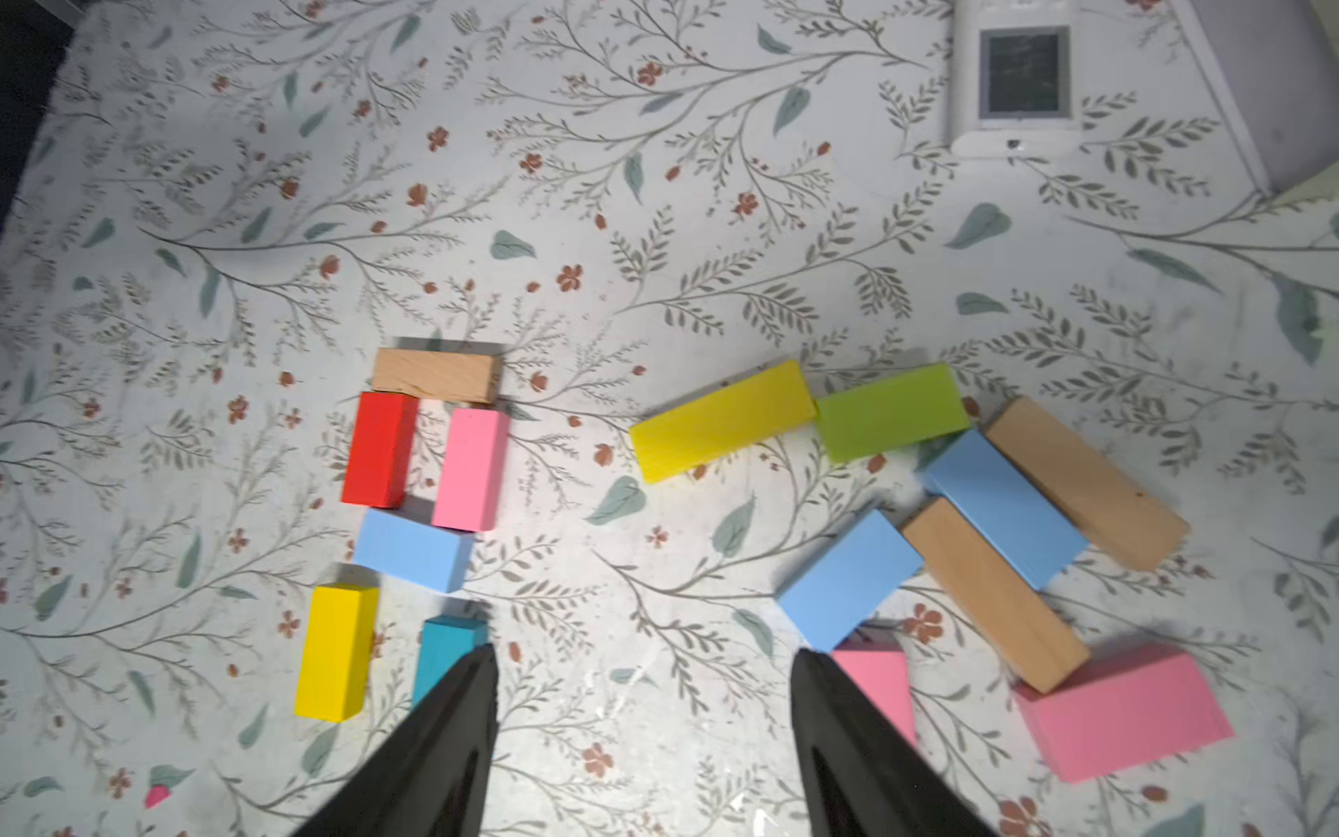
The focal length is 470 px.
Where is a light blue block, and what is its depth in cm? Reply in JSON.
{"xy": [839, 588], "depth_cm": 20.6}
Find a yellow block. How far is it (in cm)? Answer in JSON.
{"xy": [764, 405], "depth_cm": 22.9}
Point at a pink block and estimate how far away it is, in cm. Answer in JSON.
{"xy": [1137, 710], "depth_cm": 18.0}
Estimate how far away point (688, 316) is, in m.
0.260
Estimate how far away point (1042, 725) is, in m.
0.184
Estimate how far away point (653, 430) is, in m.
0.236
